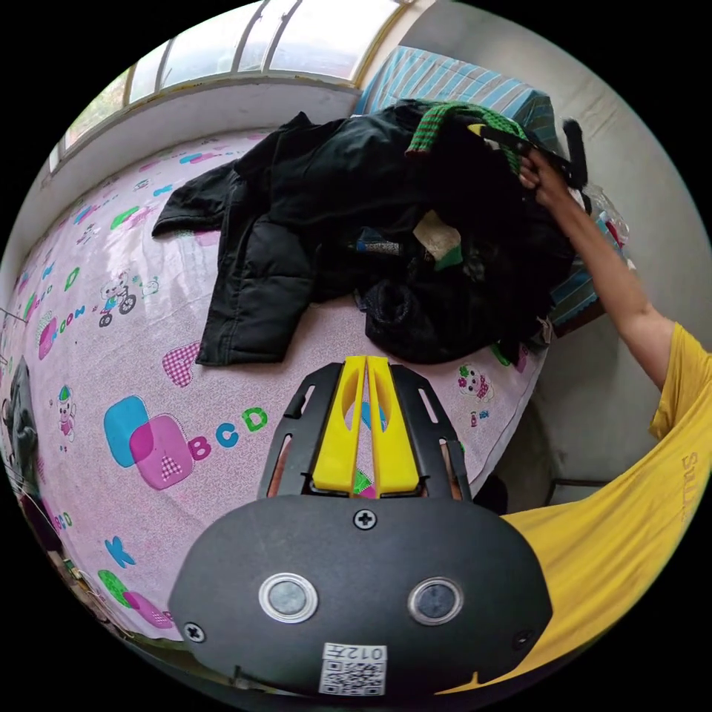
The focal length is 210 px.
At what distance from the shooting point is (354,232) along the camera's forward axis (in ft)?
1.536

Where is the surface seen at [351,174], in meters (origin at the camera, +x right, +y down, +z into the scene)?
(-0.015, -0.409, 0.347)

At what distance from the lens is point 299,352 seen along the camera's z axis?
0.447 m

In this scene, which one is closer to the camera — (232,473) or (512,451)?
(232,473)

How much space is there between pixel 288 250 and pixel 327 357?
0.270m

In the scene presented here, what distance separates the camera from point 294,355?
17.39 inches

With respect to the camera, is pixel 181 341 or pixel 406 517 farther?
pixel 181 341

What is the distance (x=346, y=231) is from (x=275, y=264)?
0.198 meters

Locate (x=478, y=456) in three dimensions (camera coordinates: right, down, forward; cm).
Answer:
(34.4, 27.1, 50.1)

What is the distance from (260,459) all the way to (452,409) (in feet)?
1.607

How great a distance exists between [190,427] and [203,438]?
3.7 cm

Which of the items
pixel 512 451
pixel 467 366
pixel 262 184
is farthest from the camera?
pixel 512 451

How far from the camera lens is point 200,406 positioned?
340 mm

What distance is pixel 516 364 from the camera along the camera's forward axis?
0.722m

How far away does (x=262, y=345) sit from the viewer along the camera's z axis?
1.283 feet

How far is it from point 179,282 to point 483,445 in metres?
0.965

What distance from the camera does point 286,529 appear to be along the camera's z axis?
0.044 metres

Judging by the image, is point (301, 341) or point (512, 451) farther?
point (512, 451)

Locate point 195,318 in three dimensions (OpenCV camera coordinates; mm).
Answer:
(-377, -100, 387)

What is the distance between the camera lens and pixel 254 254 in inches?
16.28

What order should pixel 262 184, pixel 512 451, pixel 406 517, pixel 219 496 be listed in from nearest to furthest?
pixel 406 517 < pixel 219 496 < pixel 262 184 < pixel 512 451

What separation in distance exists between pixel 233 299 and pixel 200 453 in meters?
0.338

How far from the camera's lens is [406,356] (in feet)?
1.695
